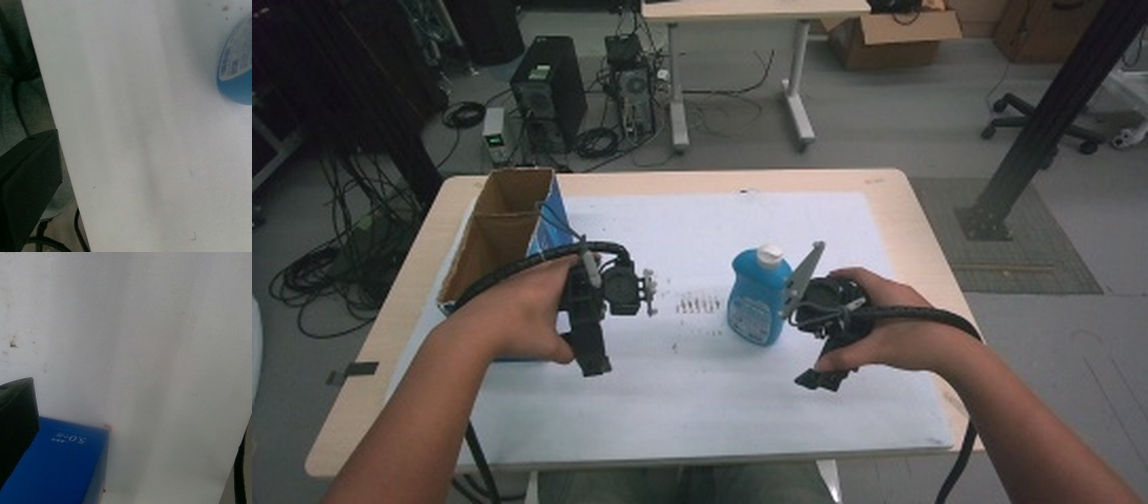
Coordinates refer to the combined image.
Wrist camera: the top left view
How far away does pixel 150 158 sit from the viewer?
8.54 inches

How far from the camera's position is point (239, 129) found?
21.1 cm

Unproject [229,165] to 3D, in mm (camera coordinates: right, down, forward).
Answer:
(100, 38, 213)

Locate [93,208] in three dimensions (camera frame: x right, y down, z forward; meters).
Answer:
(-0.031, 0.079, 0.222)

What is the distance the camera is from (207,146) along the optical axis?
213mm

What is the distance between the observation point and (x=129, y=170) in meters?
0.218

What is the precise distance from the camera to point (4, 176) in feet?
0.213

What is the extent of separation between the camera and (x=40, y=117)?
1.107ft

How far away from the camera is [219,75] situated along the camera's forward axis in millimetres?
201

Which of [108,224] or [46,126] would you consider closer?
[108,224]

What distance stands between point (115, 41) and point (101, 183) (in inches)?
5.33

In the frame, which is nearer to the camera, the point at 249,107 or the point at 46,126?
the point at 249,107

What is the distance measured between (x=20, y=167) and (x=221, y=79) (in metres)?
0.175

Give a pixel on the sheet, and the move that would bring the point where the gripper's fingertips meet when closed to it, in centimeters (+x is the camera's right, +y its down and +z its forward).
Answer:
(141, 130), offset (-0.2, -0.4, 10.5)

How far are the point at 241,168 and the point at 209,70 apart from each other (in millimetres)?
99

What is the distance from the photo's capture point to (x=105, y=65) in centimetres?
21.7

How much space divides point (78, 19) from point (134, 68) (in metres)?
0.070
